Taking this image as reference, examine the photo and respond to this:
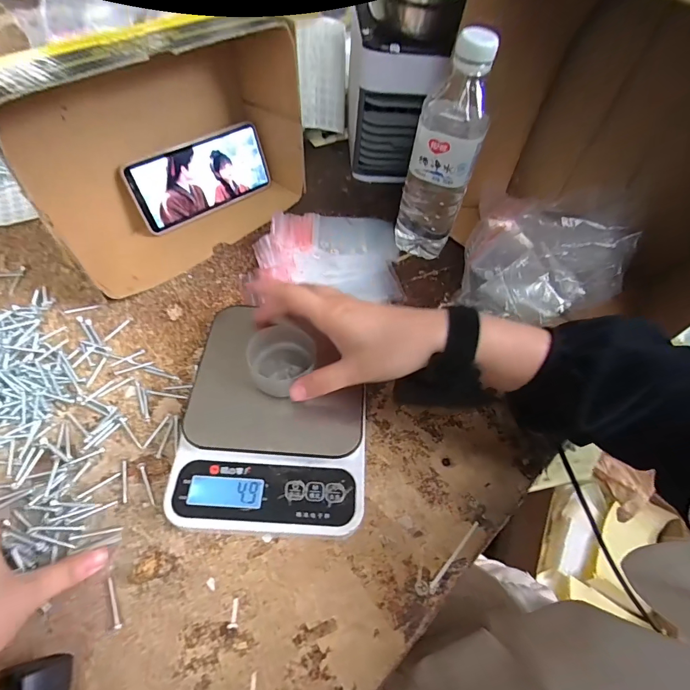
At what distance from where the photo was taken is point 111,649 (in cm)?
26.2

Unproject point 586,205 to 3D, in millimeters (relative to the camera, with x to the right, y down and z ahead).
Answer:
(288, -166, 487)

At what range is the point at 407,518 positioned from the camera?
1.057 feet

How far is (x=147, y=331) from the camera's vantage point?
0.403 meters

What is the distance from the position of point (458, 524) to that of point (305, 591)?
0.413 feet

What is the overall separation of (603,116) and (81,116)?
51.9 cm

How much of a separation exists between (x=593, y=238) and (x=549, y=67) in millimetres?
187

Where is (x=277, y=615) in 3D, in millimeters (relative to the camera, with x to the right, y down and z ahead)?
(-46, 184, 280)

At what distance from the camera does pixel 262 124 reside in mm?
495

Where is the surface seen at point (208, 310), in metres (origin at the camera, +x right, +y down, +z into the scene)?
(-0.141, -0.036, 0.424)

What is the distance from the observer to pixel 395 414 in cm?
37.2

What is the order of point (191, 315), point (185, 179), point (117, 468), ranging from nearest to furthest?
1. point (117, 468)
2. point (191, 315)
3. point (185, 179)

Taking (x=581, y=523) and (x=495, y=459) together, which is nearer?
(x=495, y=459)

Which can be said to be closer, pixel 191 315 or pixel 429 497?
pixel 429 497

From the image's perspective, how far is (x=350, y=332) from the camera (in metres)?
0.294

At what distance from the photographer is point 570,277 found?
43.4cm

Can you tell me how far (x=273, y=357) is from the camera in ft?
1.151

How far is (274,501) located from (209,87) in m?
0.432

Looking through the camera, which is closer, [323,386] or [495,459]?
[323,386]

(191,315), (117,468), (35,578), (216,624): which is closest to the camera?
(35,578)

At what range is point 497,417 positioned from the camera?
0.376m

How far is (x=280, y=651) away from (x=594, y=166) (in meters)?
0.556

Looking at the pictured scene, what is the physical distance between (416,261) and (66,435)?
1.284 feet
